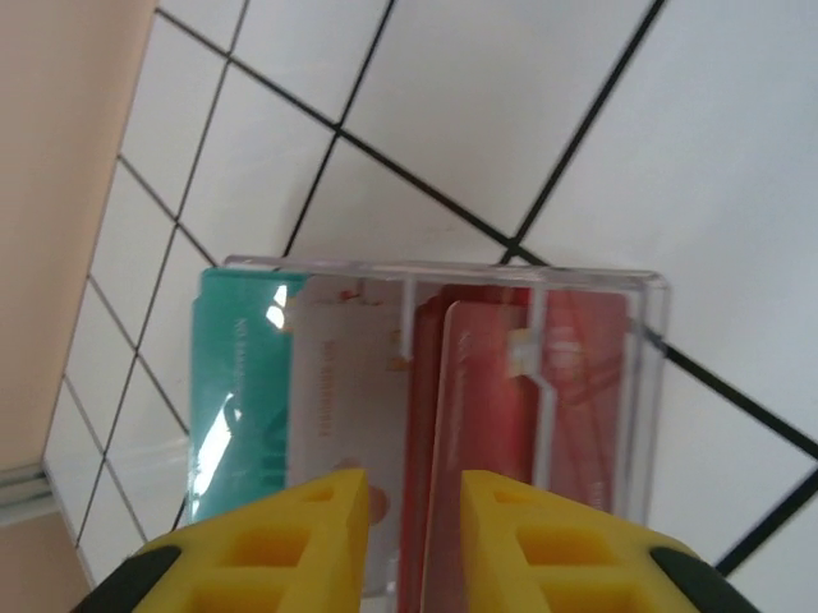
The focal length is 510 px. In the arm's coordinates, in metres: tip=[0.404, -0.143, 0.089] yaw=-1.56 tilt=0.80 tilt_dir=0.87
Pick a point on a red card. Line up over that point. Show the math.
Red card: pixel (582, 383)
Where the gripper would land: (501, 455)
Offset right in the picture ≈ 0.013 m
Offset up in the picture ≈ 0.017 m
Picture right, in the arm's axes = (cos(yaw), sin(yaw)) = (cos(-1.56), sin(-1.56)) = (0.011, -1.000)
Picture up, in the arm's axes = (-sin(yaw), cos(yaw)) = (1.000, 0.011)
Move = offset right * picture right + offset up * picture up = 0.013 * (0.011, -1.000) + 0.017 * (1.000, 0.011) = (0.017, -0.013) m
Target = tip + move = (0.404, -0.143) + (0.017, -0.013) = (0.421, -0.156) m
Length of the move = sqrt(0.017^2 + (-0.013)^2) = 0.021 m
Lined up before the move (within 0.02 m)? 0.021 >= 0.02, so no
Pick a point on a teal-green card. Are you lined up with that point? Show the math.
Teal-green card: pixel (237, 383)
Where the gripper would land: (501, 455)
Offset right in the picture ≈ -0.080 m
Offset up in the picture ≈ 0.013 m
Picture right, in the arm's axes = (cos(yaw), sin(yaw)) = (cos(-1.56), sin(-1.56)) = (0.011, -1.000)
Picture up, in the arm's axes = (-sin(yaw), cos(yaw)) = (1.000, 0.011)
Move = offset right * picture right + offset up * picture up = -0.080 * (0.011, -1.000) + 0.013 * (1.000, 0.011) = (0.012, 0.080) m
Target = tip + move = (0.404, -0.143) + (0.012, 0.080) = (0.416, -0.063) m
Length of the move = sqrt(0.012^2 + 0.080^2) = 0.081 m
Lined up (within 0.02 m)? 0.081 >= 0.02, so no
